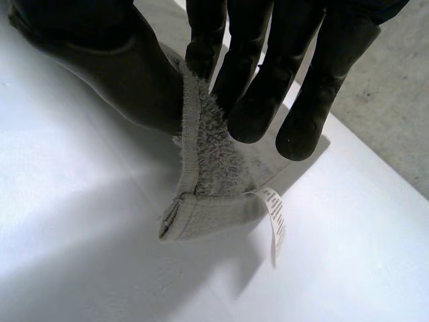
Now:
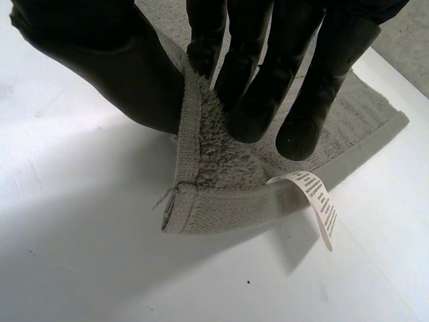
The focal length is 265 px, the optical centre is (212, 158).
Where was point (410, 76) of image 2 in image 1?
[338, 114]
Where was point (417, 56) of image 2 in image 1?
[342, 96]
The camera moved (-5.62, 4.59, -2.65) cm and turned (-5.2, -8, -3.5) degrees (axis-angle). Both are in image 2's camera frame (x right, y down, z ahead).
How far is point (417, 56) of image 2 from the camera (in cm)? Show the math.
Match in image 1: (342, 96)
Lens distortion: small
With the camera's turn undone = (342, 96) rotated by (5.2, 8, 3.5) degrees = (401, 74)
Shift in y = 74 − 56 = 18 px
Pixels from centre = 74 − 158 = -84 px
Depth = (focal length × move down − pixels from centre × move ahead) ÷ shift = (265 × 4.59 − (-84) × (-2.65)) ÷ 18 = (1216.35 − 222.6) ÷ 18 = 993.75 ÷ 18 = 55.2 cm
